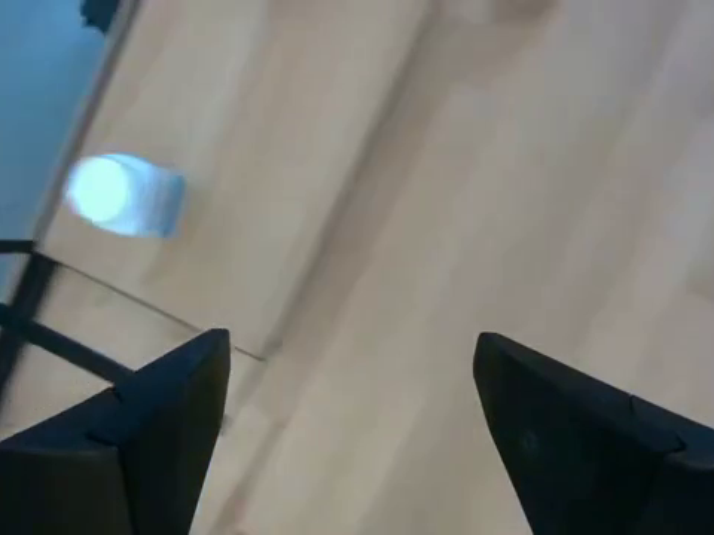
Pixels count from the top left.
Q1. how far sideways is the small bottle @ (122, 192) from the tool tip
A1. That's 12.3 centimetres left.

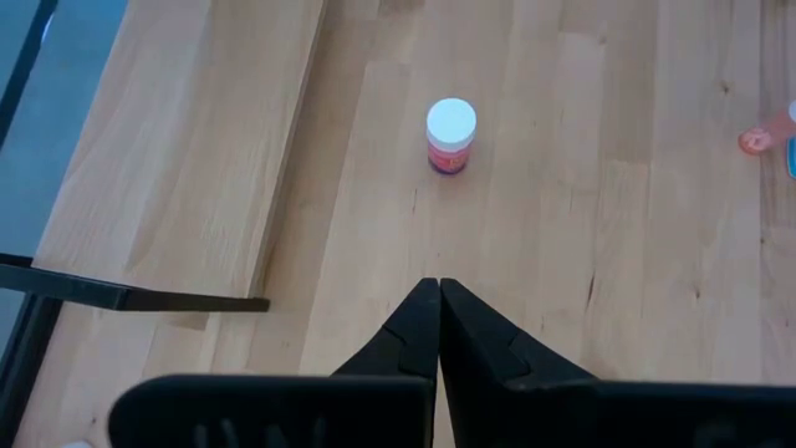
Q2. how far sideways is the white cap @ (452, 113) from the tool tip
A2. That's 2.9 centimetres right.

